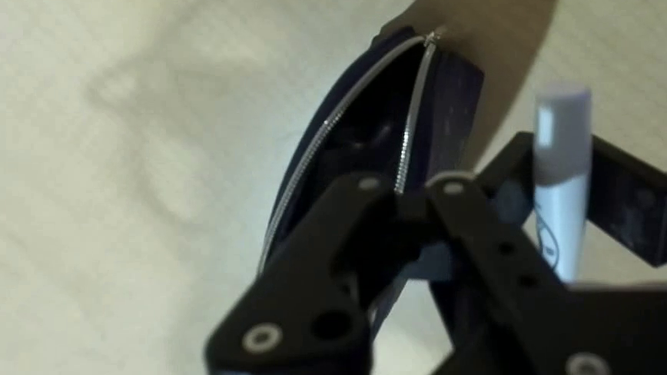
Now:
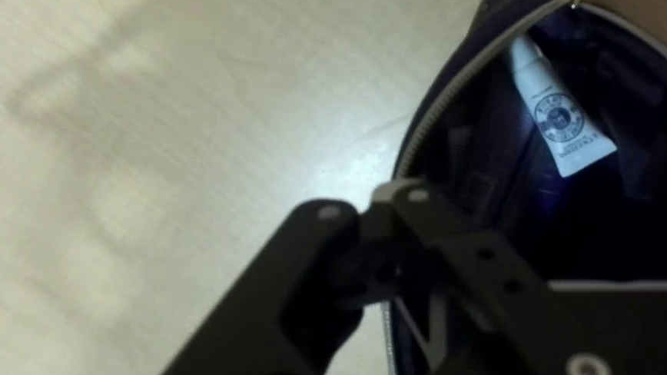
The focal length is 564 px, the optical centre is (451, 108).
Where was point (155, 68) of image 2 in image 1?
[117, 69]
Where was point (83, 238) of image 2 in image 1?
[54, 203]
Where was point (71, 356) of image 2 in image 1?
[39, 301]
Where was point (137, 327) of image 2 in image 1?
[92, 283]
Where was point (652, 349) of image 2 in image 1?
on the gripper
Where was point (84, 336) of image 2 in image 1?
[50, 286]
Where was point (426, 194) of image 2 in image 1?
on the gripper
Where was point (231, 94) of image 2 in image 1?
[176, 96]
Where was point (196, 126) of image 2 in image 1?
[147, 119]
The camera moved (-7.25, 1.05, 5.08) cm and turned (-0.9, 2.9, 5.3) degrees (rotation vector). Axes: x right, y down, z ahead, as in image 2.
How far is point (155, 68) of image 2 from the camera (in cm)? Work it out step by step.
Same point in image 1: (117, 69)
Lens distortion: small
Corrected for the turn = (117, 69) rotated by (0.9, -2.9, -5.3) degrees = (74, 92)
Shift in x = 74 − 155 = -81 px
Pixels from centre = 74 − 451 = -377 px
Depth = (focal length × move right − pixels from centre × move ahead) / shift = (564 × (-7.25) − (-377) × 5.08) / (-81) = (-4089 − (-1915.16)) / (-81) = -2173.84 / (-81) = 26.8 cm
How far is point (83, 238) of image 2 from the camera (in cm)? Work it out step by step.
Same point in image 1: (54, 203)
Lens distortion: small
Corrected for the turn = (54, 203) rotated by (0.9, -2.9, -5.3) degrees = (22, 236)
Shift in x = 22 − 83 = -61 px
Pixels from centre = 22 − 451 = -429 px
Depth = (focal length × move right − pixels from centre × move ahead) / shift = (564 × (-7.25) − (-429) × 5.08) / (-61) = (-4089 − (-2179.32)) / (-61) = -1909.68 / (-61) = 31.3 cm
